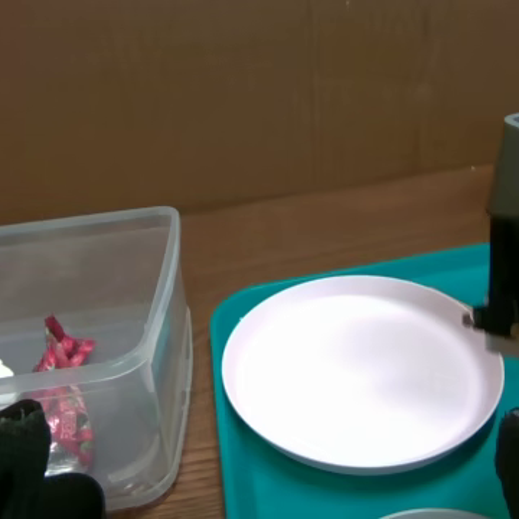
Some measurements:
Question: Based on the wrist camera image, which vertical direction must the end effector shift to point directly at the teal tray @ column 276, row 489?
Options: up | down
Answer: down

Question: fingertips to the teal tray @ column 276, row 489, forward component along the tool axis only?
Options: 2.8 inches | 4.3 inches | 1.8 inches
Answer: 4.3 inches

